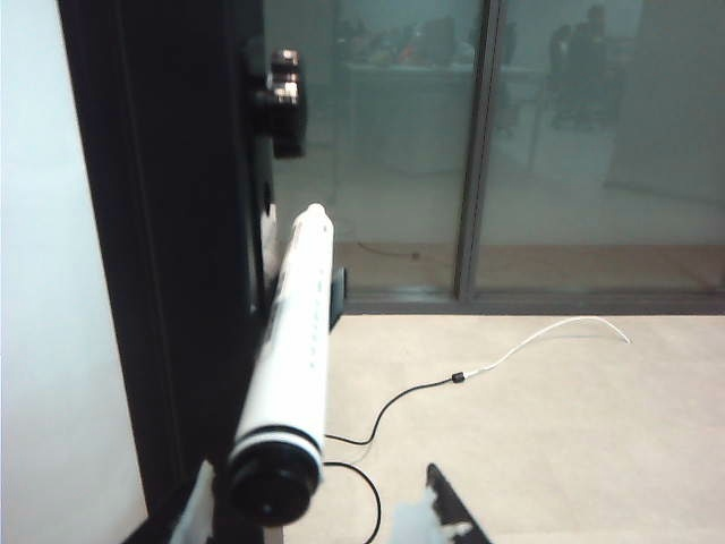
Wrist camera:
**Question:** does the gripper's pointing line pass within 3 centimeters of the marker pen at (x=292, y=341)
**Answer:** Yes.

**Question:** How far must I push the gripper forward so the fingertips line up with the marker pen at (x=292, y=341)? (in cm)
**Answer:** Looking down the gripper's axis, the fingertips are behind the marker pen at (x=292, y=341) by 2.1 centimeters.

